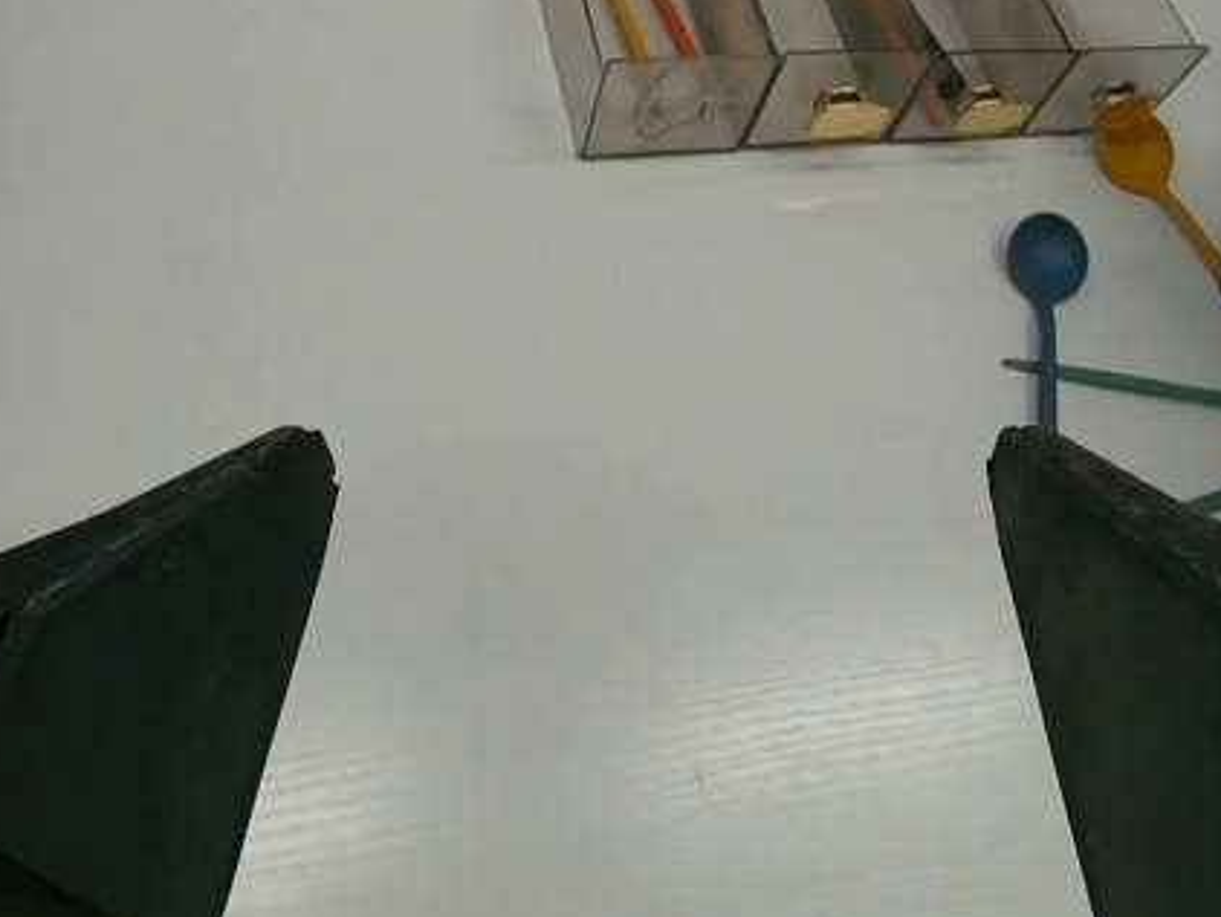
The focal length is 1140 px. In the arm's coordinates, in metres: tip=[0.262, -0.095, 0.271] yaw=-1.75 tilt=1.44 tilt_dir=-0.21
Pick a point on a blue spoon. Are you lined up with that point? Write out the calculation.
Blue spoon: at (1045, 258)
Where the gripper would land if it went straight down: (488, 785)
Error right in the image ≈ 0.234 m
Error up in the image ≈ 0.236 m
Image right, in the arm's axes = (cos(yaw), sin(yaw)) = (cos(-1.75), sin(-1.75)) = (-0.178, -0.984)
Image up, in the arm's axes = (-sin(yaw), cos(yaw)) = (0.984, -0.178)
Move = error right * image right + error up * image up = 0.234 * (-0.178, -0.984) + 0.236 * (0.984, -0.178) = (0.191, -0.272) m
Goal = tip + move = (0.262, -0.095) + (0.191, -0.272) = (0.453, -0.367) m
Distance to move = sqrt(0.191^2 + (-0.272)^2) = 0.332 m
Lined up (within 0.02 m)? 0.332 >= 0.02, so no
